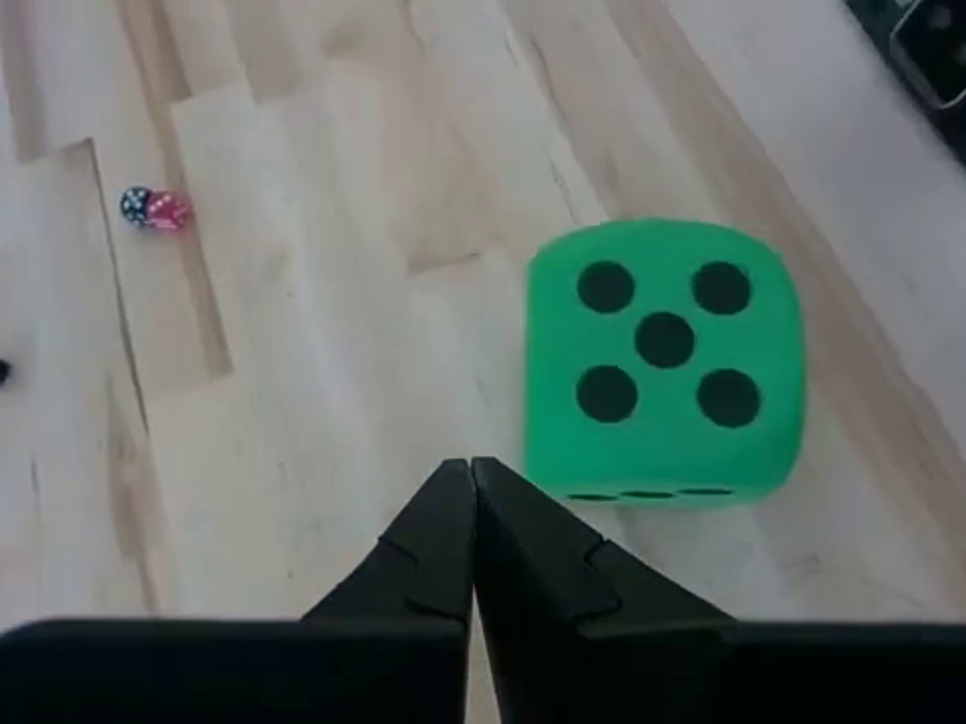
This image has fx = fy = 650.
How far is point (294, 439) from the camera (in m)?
0.275
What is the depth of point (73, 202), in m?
0.328
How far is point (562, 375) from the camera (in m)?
0.187
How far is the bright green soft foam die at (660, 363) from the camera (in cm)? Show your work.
True span ≈ 7.5 cm
Opposite edges: (528, 363), (803, 363)
Span in pixels = 803 - 528 = 275 px
Depth = focal length × true span / span in pixels = 650 × 7.5 / 275 = 17.7 cm
